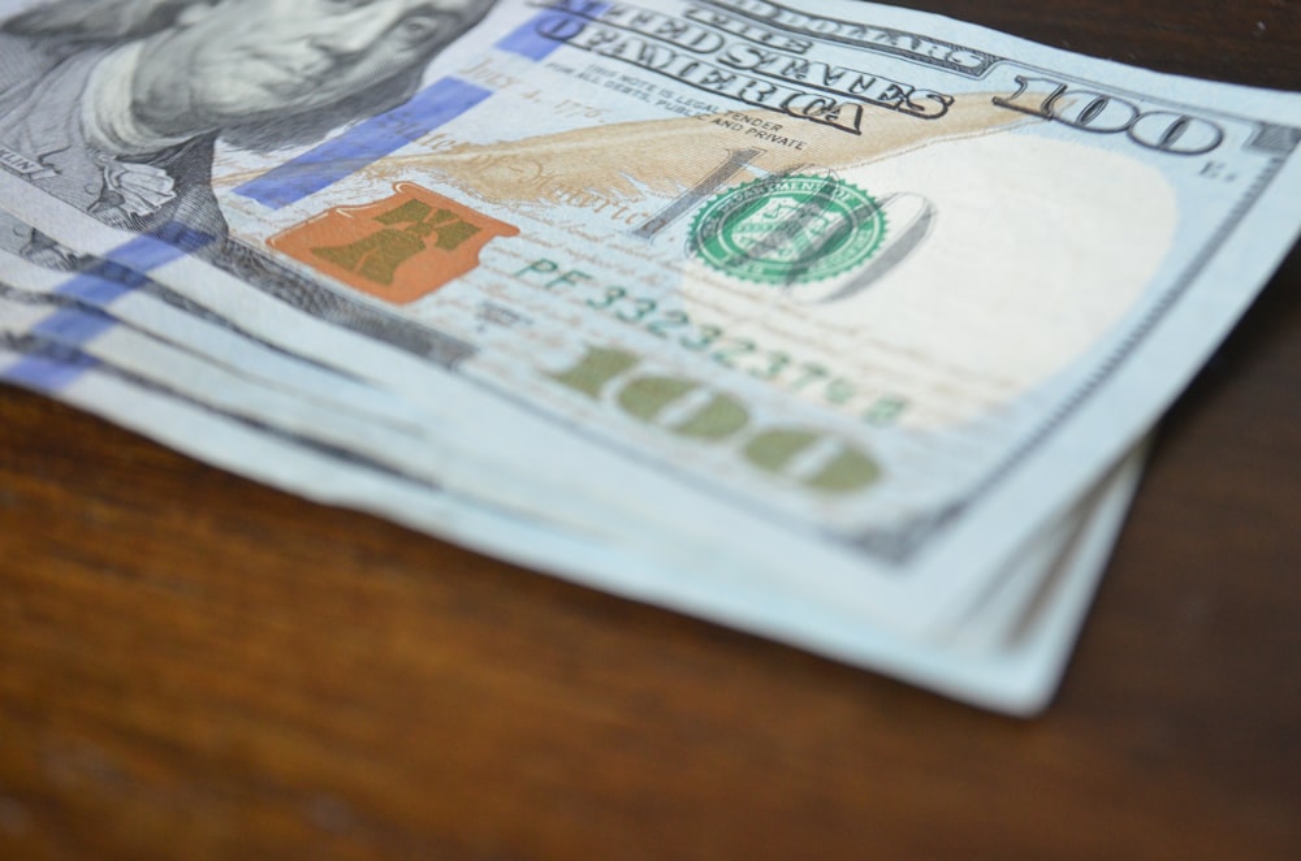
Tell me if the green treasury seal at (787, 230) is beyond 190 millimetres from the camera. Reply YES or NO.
NO.
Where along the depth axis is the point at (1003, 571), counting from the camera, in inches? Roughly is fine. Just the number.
5
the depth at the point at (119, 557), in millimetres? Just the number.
122
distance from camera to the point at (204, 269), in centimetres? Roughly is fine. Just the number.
14
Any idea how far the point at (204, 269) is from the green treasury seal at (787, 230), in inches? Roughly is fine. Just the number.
2
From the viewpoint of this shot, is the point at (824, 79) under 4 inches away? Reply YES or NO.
NO.
